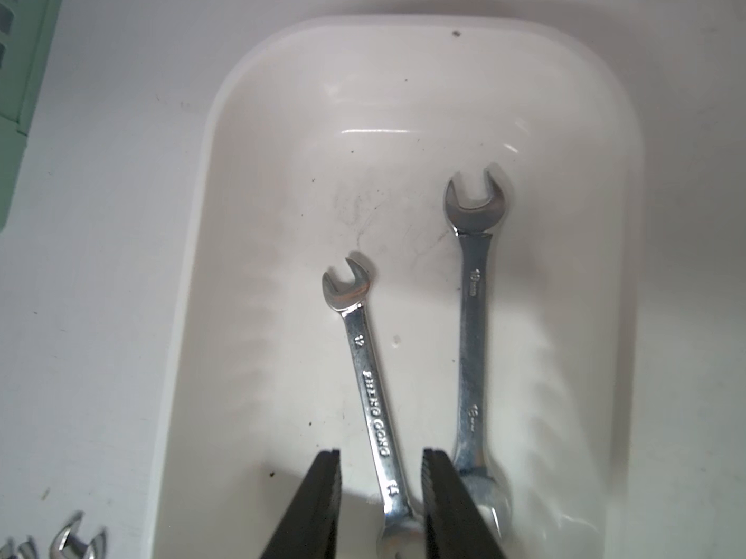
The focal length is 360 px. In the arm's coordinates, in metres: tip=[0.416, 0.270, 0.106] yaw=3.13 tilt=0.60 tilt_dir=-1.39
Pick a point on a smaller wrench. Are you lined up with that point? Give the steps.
Smaller wrench: pixel (369, 391)
Going straight down, the gripper lands at: (399, 394)
Error right in the image ≈ -0.016 m
Error up in the image ≈ 0.002 m
Image right, in the arm's axes = (cos(yaw), sin(yaw)) = (cos(3.13), sin(3.13)) = (-1.000, 0.012)
Image up, in the arm's axes = (-sin(yaw), cos(yaw)) = (-0.012, -1.000)
Move = error right · image right + error up · image up = -0.016 · (-1.000, 0.012) + 0.002 · (-0.012, -1.000) = (0.016, -0.002) m
Goal = tip + move = (0.416, 0.270) + (0.016, -0.002) = (0.432, 0.268) m
Distance to move = √(0.016² + (-0.002)²) = 0.016 m
Lined up (within 0.02 m)? 0.016 < 0.02, so yes
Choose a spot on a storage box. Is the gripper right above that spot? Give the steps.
Storage box: pixel (363, 172)
Going straight down, the gripper lands at: (399, 394)
Error right in the image ≈ -0.019 m
Error up in the image ≈ 0.111 m
Image right, in the arm's axes = (cos(yaw), sin(yaw)) = (cos(3.13), sin(3.13)) = (-1.000, 0.012)
Image up, in the arm's axes = (-sin(yaw), cos(yaw)) = (-0.012, -1.000)
Move = error right · image right + error up · image up = -0.019 · (-1.000, 0.012) + 0.111 · (-0.012, -1.000) = (0.018, -0.111) m
Goal = tip + move = (0.416, 0.270) + (0.018, -0.111) = (0.434, 0.159) m
Distance to move = √(0.018² + (-0.111)²) = 0.112 m
Lined up (within 0.02 m)? 0.112 ≥ 0.02, so no
